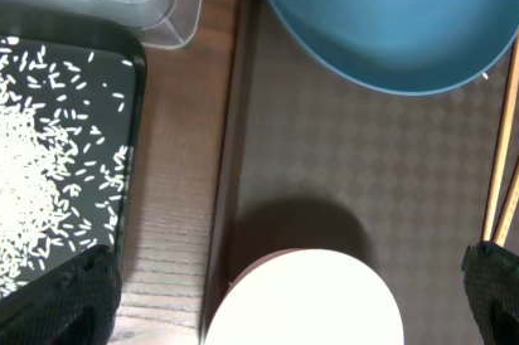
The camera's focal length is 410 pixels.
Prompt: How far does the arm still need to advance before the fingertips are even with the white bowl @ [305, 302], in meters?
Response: Approx. 0.095m.

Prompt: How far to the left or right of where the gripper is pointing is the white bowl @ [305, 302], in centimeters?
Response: Something like 1.0cm right.

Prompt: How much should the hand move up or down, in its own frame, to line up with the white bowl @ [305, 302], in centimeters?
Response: The gripper should go 12.7cm down.

